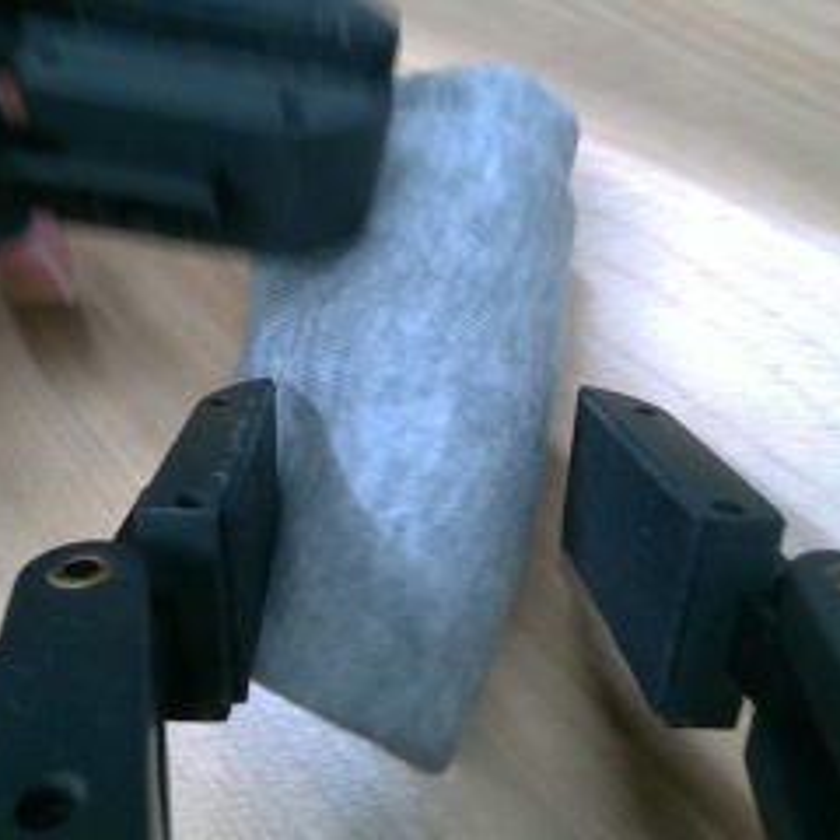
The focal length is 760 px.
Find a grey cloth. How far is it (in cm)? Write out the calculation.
Location: (404, 341)
Edge pixels: (347, 725), (440, 73)
Size in pixels = √((440 − 347)² + (725 − 73)²) = 659 px
Real size ≈ 7.5 cm
Depth = focal length × real size / size in pixels = 760 × 7.5 / 659 = 8.6 cm
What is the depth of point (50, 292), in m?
0.160
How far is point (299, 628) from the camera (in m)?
0.083
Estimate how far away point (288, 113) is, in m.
0.085
